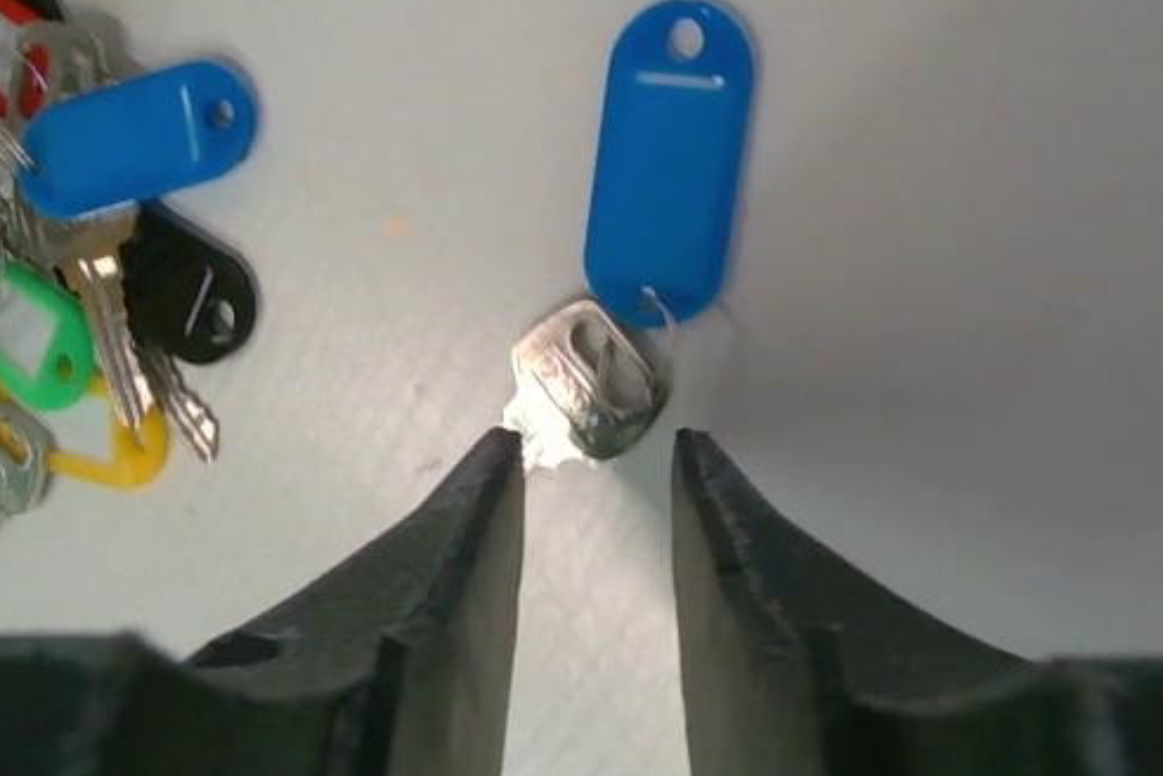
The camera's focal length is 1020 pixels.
Is the blue-tagged key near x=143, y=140 narrow enough to fit between gripper fingers opened all the way to 0.45 inches?
Options: Yes | No
Answer: No
In camera terms, the target is the green tag near x=36, y=353: what left/right, up/down and forward/back move should the blue-tagged key near x=143, y=140 make to get there?
Options: left 1.2 inches, down 1.5 inches, forward 0.8 inches | left 1.2 inches, up 1.5 inches, forward 0.8 inches | right 1.2 inches, down 1.5 inches, forward 0.8 inches | right 1.2 inches, up 1.5 inches, forward 0.8 inches
Answer: left 1.2 inches, down 1.5 inches, forward 0.8 inches
